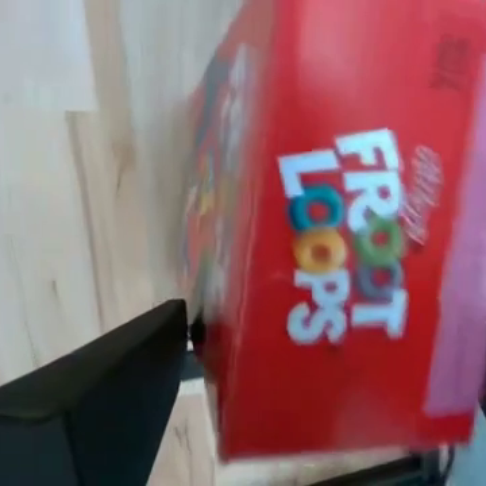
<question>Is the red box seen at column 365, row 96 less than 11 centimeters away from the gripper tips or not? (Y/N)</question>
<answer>Y.</answer>
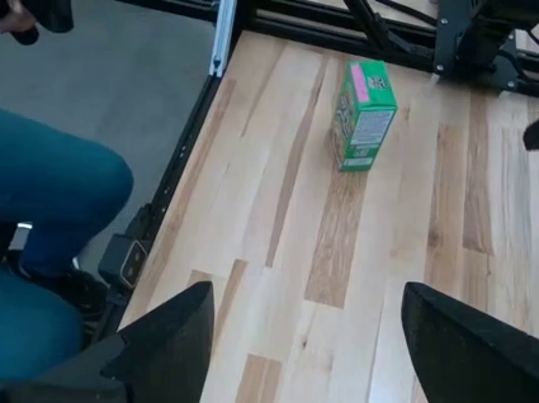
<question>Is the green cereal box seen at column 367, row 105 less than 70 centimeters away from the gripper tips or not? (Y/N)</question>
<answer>Y.</answer>
